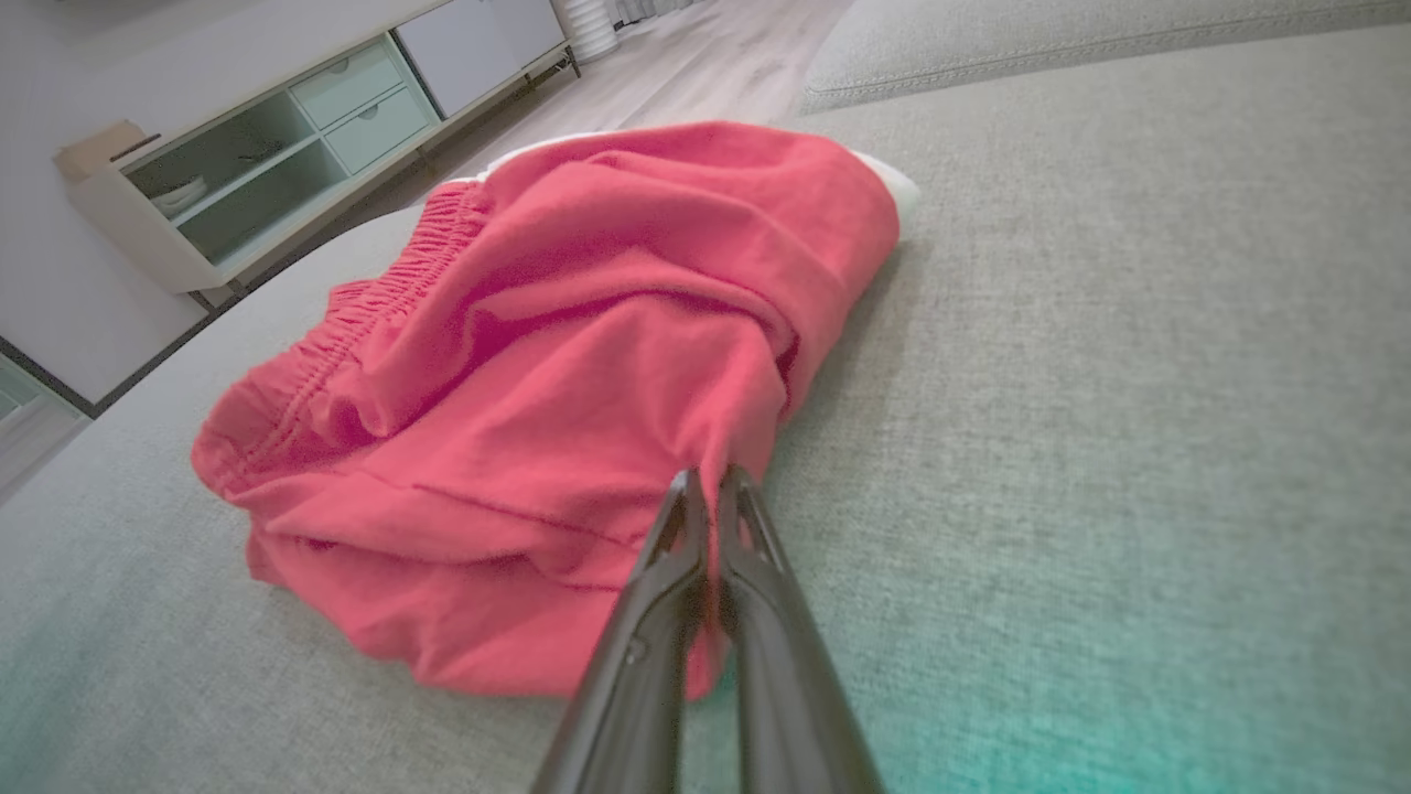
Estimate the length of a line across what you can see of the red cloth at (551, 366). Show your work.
Actual span ≈ 15.0 cm
Endpoints: (330, 620), (760, 128)
Apparent span = √((760 − 330)² + (620 − 128)²) = 653 px
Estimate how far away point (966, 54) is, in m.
0.386
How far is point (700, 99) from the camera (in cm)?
170.5
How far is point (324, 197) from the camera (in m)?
1.703
